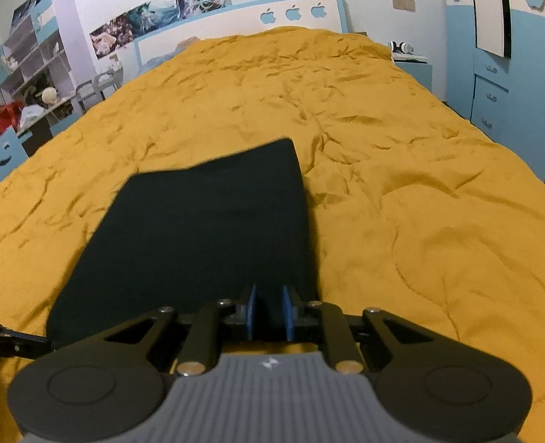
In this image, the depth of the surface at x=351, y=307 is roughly 153 millimeters.
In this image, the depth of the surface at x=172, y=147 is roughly 481 millimeters.
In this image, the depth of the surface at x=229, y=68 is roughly 1130 millimeters.
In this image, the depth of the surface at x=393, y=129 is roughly 358 millimeters.
